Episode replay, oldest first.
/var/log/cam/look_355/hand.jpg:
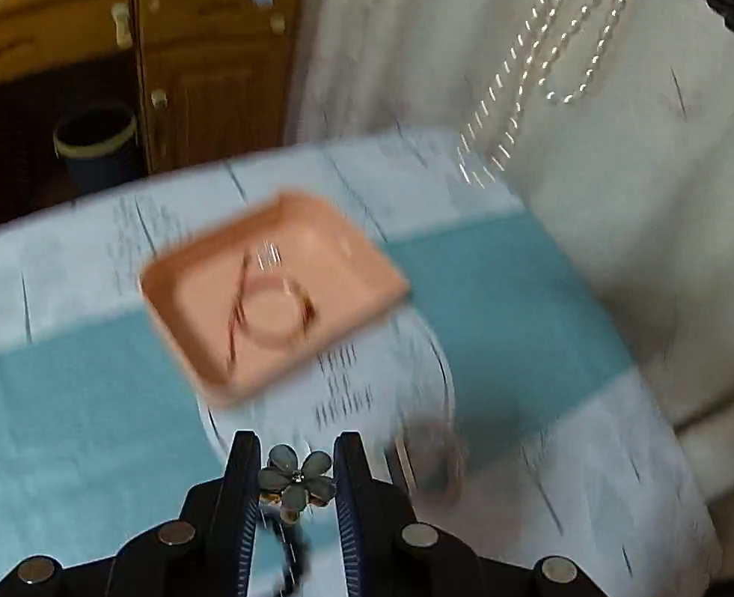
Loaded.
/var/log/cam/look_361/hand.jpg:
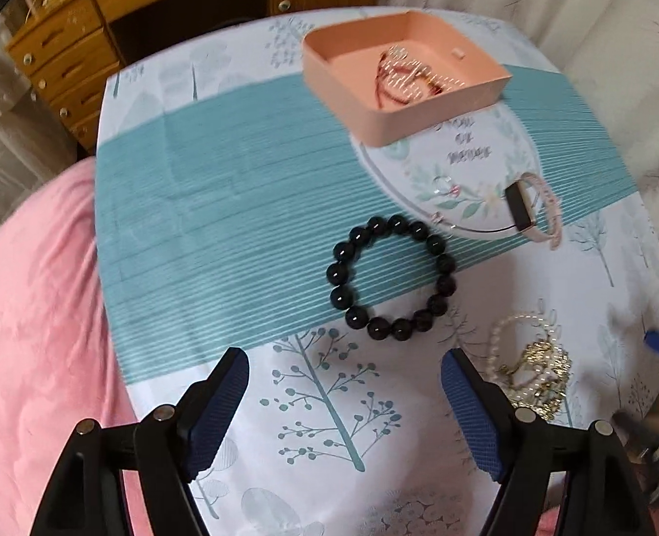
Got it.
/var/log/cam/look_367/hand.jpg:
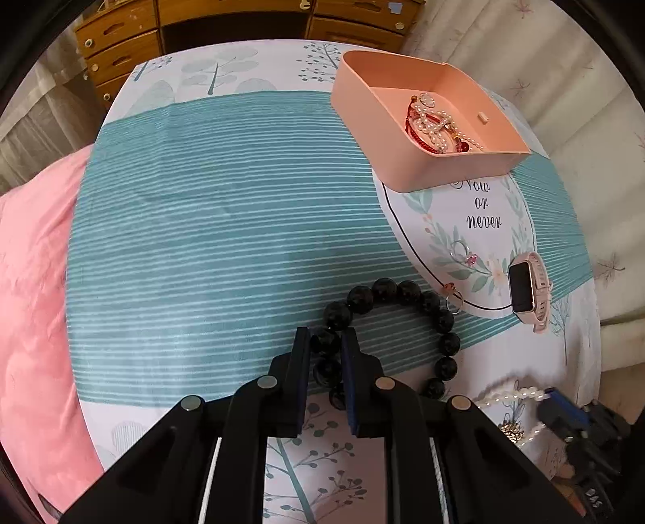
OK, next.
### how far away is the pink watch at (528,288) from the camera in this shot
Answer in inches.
5.8

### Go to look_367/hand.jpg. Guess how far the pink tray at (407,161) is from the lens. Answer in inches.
5.3

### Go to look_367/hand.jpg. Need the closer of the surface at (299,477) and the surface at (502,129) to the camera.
surface at (299,477)

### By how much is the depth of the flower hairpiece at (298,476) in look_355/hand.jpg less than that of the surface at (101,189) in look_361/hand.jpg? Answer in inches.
3.4

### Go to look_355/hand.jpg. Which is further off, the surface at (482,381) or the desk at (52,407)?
surface at (482,381)

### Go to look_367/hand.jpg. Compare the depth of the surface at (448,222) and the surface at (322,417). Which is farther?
surface at (448,222)

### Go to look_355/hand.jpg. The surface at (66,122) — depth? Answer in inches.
40.0

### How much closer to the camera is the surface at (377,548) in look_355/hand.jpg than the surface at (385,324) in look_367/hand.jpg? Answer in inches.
2.5

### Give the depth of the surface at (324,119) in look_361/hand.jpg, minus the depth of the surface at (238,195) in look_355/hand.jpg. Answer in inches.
-7.8

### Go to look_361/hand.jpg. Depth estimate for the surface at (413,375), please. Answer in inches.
7.5

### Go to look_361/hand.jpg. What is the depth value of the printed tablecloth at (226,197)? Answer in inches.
8.4

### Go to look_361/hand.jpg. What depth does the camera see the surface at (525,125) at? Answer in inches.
10.2

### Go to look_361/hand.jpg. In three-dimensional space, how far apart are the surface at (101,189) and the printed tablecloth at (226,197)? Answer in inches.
5.2

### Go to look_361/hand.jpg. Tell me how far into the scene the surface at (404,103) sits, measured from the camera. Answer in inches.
9.6

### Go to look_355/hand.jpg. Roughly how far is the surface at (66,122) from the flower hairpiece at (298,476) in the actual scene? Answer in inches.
51.9

